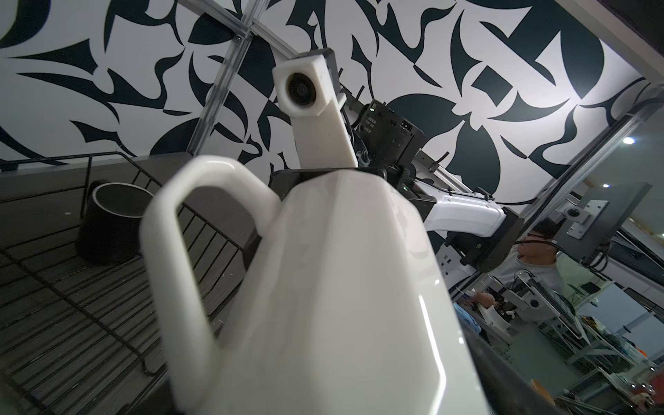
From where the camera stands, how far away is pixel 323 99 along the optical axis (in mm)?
152

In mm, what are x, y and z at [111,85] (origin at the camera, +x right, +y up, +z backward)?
(-500, 230, -504)

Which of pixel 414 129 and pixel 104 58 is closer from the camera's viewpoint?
pixel 414 129

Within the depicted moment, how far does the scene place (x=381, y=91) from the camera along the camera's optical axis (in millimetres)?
709

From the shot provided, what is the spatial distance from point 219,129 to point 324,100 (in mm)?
807

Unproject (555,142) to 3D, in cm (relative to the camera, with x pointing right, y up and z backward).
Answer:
(62.2, 15.1, -66.8)

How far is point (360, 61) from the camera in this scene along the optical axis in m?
0.698

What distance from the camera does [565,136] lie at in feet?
2.167

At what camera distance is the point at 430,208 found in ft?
0.981

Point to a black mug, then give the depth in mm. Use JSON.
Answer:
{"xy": [107, 222], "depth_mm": 337}

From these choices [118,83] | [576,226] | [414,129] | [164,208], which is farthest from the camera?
[576,226]

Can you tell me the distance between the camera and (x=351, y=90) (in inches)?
28.43

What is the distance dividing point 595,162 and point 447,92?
0.440 meters

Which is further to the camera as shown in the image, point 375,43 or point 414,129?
point 375,43

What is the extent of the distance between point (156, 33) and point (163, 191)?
0.682 metres

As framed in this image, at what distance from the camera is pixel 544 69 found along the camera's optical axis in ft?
2.072

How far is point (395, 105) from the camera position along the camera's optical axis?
0.713 metres

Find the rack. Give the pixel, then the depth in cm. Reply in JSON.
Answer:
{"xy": [71, 288], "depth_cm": 34.1}

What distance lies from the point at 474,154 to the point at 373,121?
605 mm
